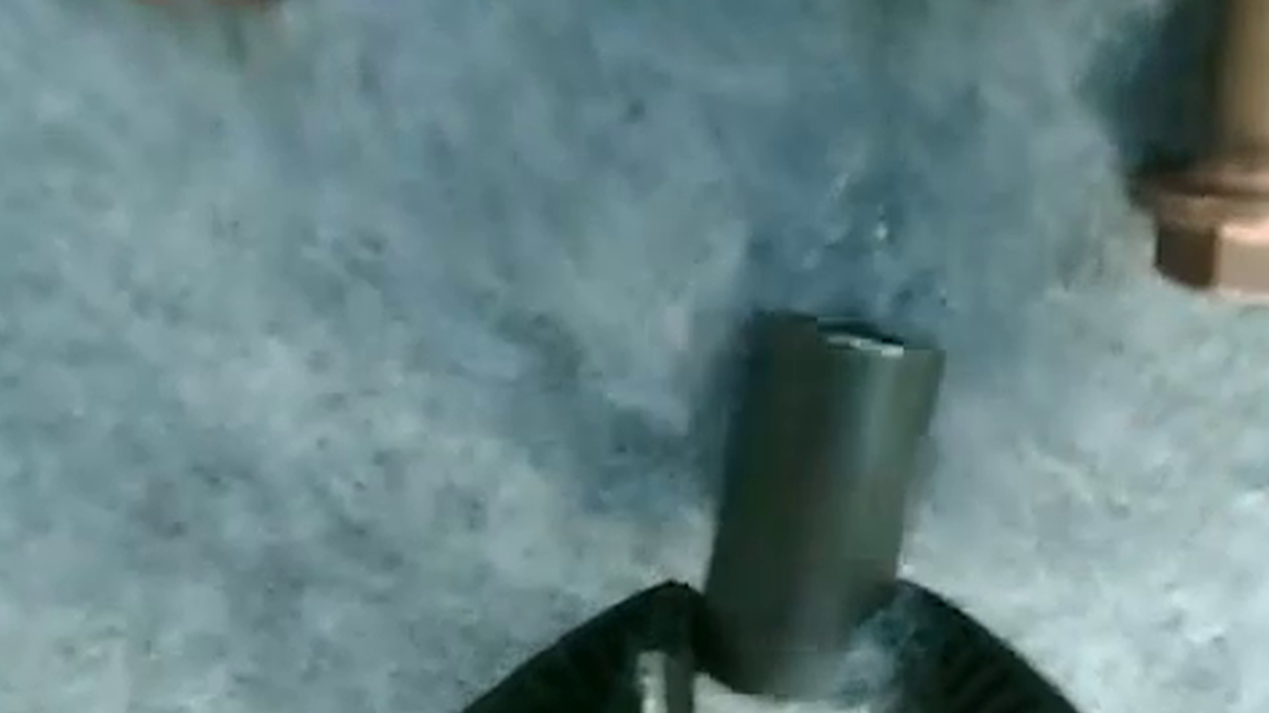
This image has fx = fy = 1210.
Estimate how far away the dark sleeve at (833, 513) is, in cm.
11.7
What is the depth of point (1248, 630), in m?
0.135
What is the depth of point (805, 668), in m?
0.112
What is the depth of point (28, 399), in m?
0.127
